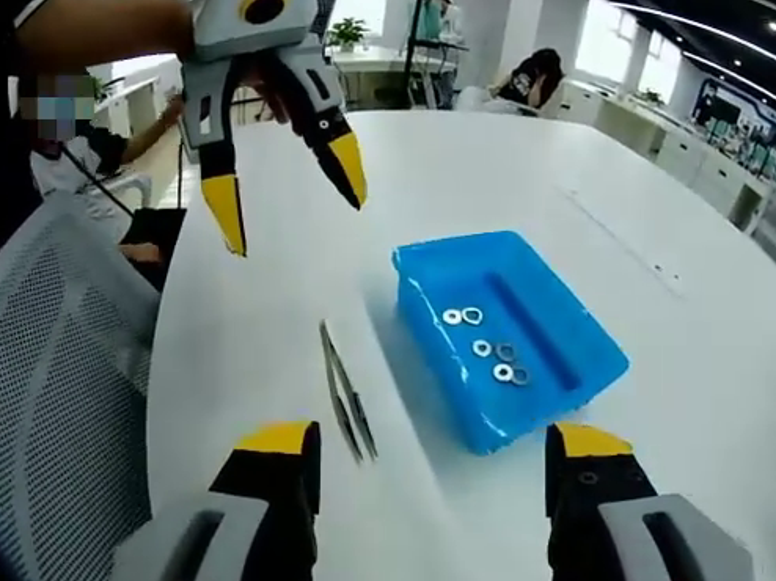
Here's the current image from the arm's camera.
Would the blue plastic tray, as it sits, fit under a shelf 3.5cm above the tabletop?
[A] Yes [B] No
B

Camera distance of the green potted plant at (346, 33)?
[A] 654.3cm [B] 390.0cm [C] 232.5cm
C

